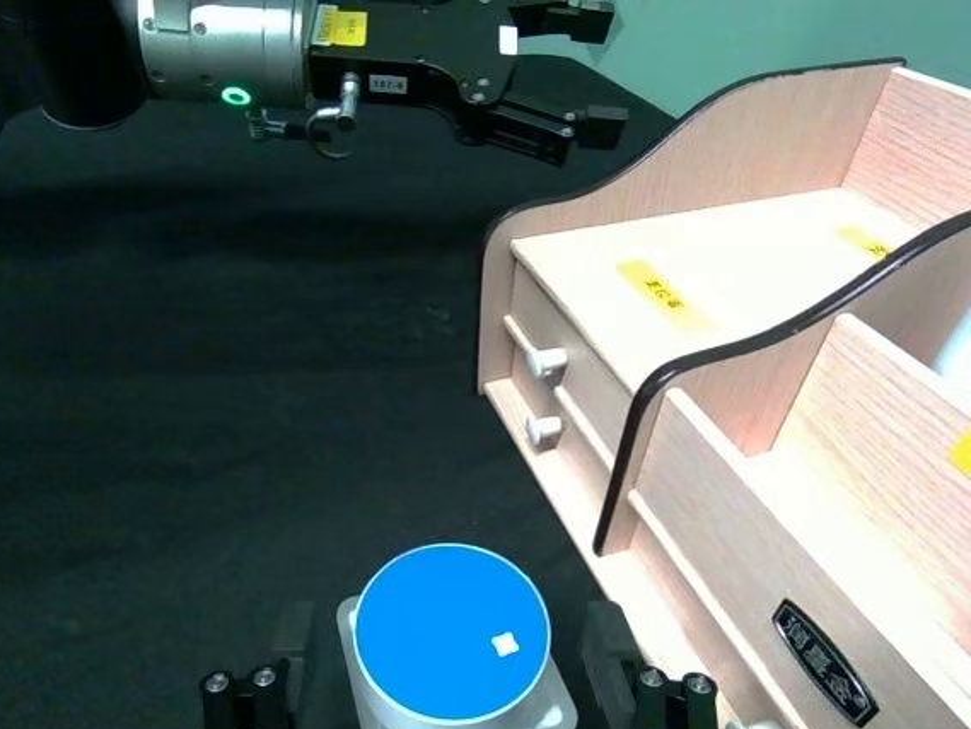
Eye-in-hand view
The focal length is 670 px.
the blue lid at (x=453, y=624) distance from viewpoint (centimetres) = 18.0
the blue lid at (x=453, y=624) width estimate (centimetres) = 5.1
